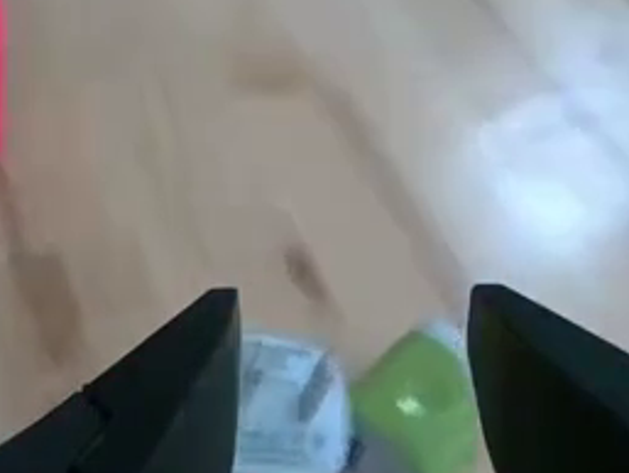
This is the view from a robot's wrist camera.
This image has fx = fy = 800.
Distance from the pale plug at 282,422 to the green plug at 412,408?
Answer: 30 millimeters.
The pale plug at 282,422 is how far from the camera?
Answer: 146 millimeters.
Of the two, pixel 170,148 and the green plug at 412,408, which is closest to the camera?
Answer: The green plug at 412,408.
